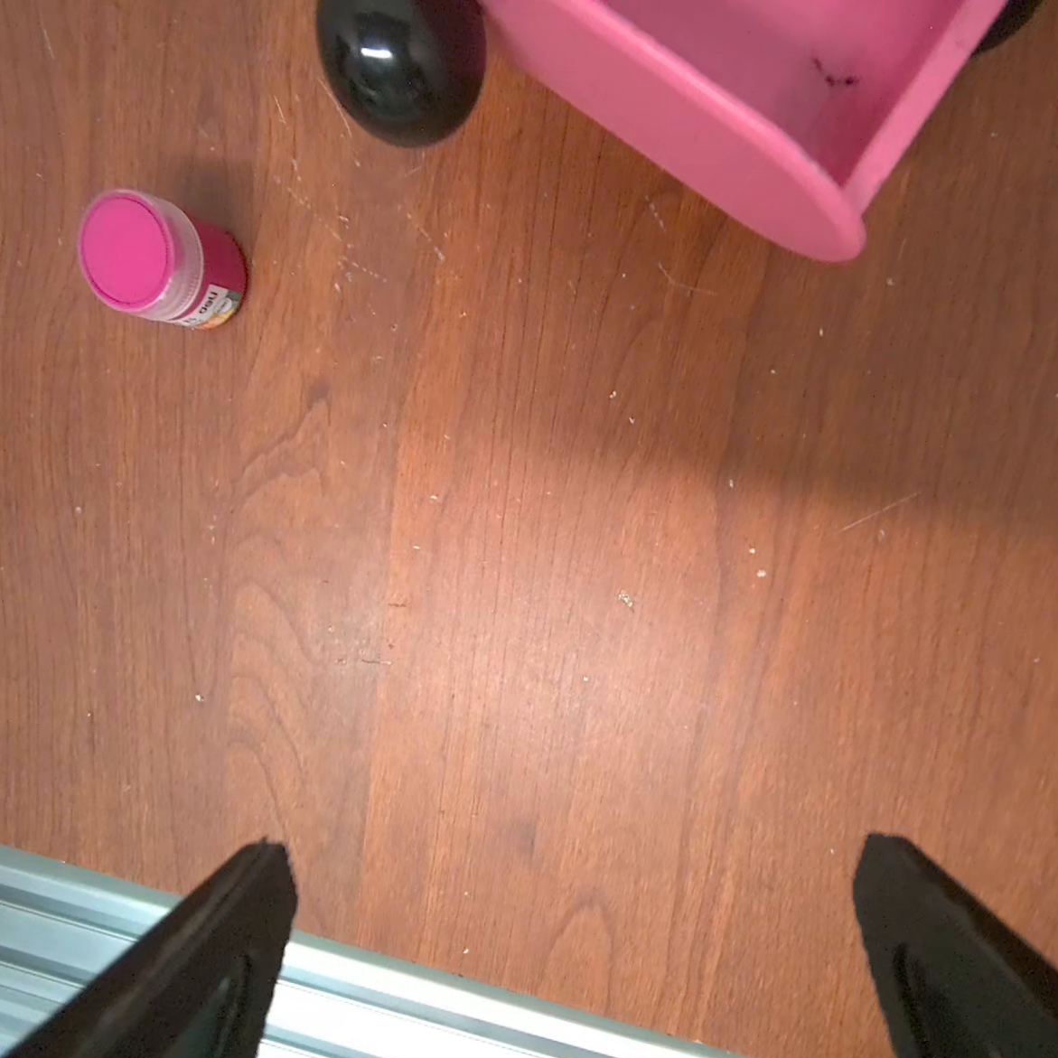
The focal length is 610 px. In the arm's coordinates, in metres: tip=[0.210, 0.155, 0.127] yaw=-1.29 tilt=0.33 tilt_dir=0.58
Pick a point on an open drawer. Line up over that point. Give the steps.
Open drawer: at (725, 112)
Spot straight below the gripper: (619, 636)
Offset right in the picture: about 0.019 m
Offset up in the picture: about 0.108 m
Picture right, in the arm's axes = (cos(yaw), sin(yaw)) = (cos(-1.29), sin(-1.29)) = (0.277, -0.961)
Picture up, in the arm's axes = (-sin(yaw), cos(yaw)) = (0.961, 0.277)
Move = offset right * picture right + offset up * picture up = 0.019 * (0.277, -0.961) + 0.108 * (0.961, 0.277) = (0.109, 0.012) m
Goal = tip + move = (0.210, 0.155) + (0.109, 0.012) = (0.319, 0.167) m
Length of the move = sqrt(0.109^2 + 0.012^2) = 0.110 m
Lined up before moving (within 0.02 m)? 0.110 >= 0.02, so no
